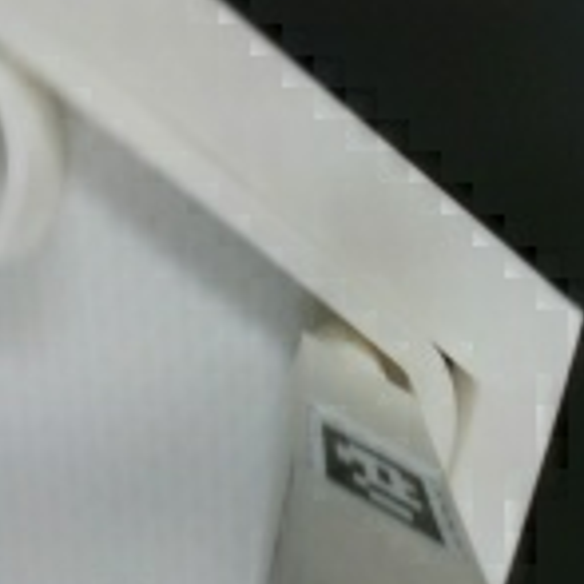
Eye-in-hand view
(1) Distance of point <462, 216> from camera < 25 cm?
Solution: Yes.
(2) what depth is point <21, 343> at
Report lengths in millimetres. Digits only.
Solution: 187
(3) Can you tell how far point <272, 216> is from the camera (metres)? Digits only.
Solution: 0.16
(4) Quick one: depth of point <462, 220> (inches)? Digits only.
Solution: 6
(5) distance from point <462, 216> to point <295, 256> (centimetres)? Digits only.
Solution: 4
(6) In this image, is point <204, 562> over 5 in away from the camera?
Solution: Yes.
